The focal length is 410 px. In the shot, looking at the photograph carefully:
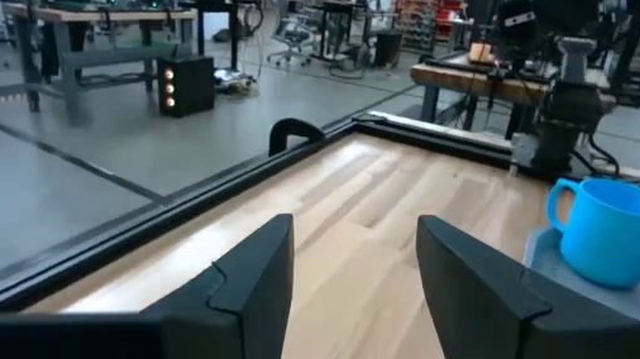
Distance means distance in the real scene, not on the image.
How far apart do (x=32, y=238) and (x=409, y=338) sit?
1986mm

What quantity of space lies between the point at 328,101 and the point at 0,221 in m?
3.108

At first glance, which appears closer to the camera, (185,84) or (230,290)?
(230,290)

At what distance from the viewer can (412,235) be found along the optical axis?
496 millimetres

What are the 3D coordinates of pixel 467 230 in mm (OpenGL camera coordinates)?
(187, -65, -519)

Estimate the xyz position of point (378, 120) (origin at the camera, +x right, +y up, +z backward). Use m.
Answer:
(0.125, 0.126, -0.869)

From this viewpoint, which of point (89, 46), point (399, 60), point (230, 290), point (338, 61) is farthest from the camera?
point (399, 60)

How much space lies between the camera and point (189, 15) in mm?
3454

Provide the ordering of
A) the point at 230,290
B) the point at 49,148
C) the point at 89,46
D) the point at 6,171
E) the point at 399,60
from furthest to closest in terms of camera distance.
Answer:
the point at 399,60 → the point at 89,46 → the point at 49,148 → the point at 6,171 → the point at 230,290

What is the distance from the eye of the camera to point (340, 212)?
53.5 cm

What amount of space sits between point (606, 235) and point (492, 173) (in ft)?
1.005

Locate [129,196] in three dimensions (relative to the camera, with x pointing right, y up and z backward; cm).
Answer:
(-102.5, -9.1, -221.3)

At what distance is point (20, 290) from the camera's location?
1.121 ft

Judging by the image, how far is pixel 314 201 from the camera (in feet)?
1.832

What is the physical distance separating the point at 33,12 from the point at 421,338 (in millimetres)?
3349

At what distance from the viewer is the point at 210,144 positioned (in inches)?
117.27

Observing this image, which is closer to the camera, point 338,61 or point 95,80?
point 95,80

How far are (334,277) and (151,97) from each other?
3.934m

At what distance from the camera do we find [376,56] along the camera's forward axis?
5.935m

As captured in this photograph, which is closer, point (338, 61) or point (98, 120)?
point (98, 120)

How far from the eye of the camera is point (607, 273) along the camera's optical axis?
417mm

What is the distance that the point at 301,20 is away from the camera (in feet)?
18.168

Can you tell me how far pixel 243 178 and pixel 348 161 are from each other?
0.670 ft
